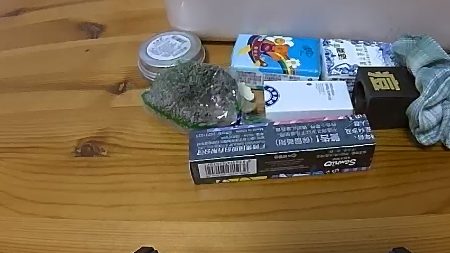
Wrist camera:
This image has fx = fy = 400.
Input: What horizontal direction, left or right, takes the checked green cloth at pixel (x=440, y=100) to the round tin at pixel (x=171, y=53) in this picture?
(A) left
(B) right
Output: A
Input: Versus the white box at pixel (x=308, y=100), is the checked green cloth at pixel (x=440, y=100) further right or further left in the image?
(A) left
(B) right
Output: B
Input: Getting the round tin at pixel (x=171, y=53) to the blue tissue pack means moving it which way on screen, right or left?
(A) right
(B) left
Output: A
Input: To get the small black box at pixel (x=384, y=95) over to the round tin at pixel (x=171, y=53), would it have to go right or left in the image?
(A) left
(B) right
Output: A
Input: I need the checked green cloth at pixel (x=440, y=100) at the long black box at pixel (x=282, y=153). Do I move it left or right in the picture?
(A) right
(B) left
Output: B
